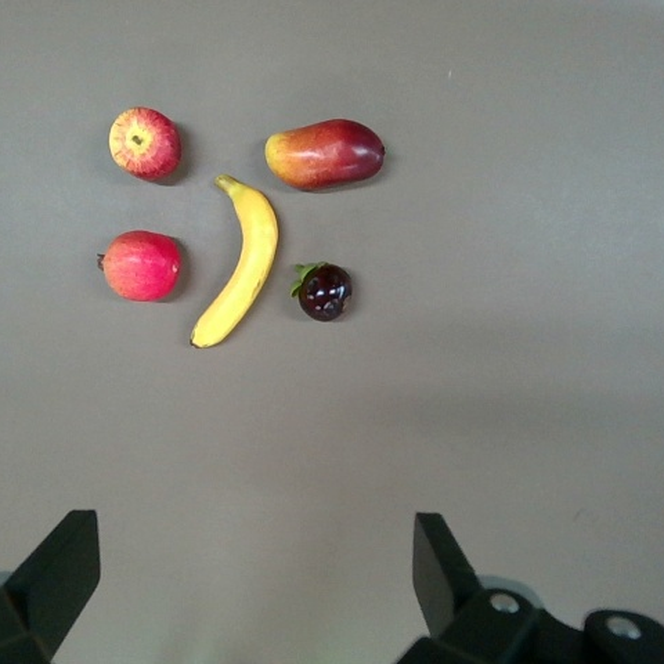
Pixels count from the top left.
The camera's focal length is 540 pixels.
If the screen darkens row by row starting at the top, which of the elongated fruit at (x=329, y=152) or the banana goes dark first?
the elongated fruit

Relative to the elongated fruit at (x=329, y=152), does the gripper go away from or toward it when sliding slightly right in the camera's view?
toward

With y measured upward from the image's bottom edge, is the y of the elongated fruit at (x=329, y=152) less than the y of the banana?
no

If this photo were printed on thin paper and viewed from the back against a light, which side would the banana be on, right or left?
right

Suppose a robot drags the banana a little to the left. Relative to the image, is that away from the centre or toward the centre?
away from the centre

